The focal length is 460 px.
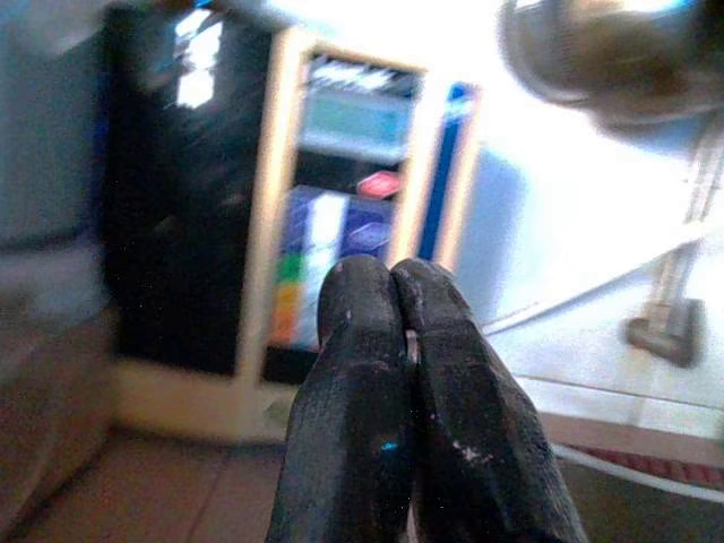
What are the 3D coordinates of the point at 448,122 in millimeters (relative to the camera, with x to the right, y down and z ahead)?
(53, -94, 287)

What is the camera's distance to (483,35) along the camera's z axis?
44.8 cm

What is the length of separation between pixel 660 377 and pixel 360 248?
40.9 cm

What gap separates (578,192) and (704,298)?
183mm

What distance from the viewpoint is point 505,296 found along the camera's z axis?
0.476 metres

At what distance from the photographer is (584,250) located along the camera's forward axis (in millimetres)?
474

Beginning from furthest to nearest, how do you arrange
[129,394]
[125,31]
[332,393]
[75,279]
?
[129,394] → [125,31] → [75,279] → [332,393]

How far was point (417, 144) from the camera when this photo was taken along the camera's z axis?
0.941 ft

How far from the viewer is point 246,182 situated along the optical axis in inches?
11.18

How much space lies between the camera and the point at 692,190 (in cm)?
45.6

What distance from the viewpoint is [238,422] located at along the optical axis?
0.313 metres

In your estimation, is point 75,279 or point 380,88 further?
point 380,88

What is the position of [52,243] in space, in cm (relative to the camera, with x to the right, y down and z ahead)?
(-16.2, -1.4, 23.6)

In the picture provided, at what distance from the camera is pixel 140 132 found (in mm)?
279

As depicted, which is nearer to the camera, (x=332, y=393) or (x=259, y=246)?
(x=332, y=393)

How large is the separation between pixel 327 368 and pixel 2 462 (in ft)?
0.758

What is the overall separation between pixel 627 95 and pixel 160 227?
1.277 feet

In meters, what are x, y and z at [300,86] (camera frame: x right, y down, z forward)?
(-0.039, -0.112, 0.275)

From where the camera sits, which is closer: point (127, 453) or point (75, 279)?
point (75, 279)

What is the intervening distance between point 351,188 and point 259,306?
96 millimetres

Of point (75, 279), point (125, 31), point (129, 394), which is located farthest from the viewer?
point (129, 394)

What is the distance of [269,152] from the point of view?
0.922 ft

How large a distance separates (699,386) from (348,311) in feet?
1.908
